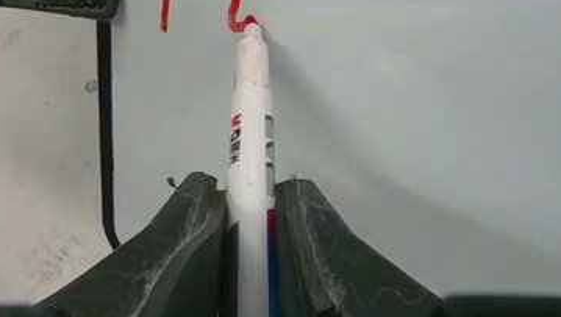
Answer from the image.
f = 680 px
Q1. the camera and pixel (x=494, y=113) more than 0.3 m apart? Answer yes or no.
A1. No

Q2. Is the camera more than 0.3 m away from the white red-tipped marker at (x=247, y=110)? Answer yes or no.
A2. No

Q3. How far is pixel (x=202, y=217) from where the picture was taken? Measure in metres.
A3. About 0.11 m

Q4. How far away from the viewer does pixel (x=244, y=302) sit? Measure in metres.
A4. About 0.11 m

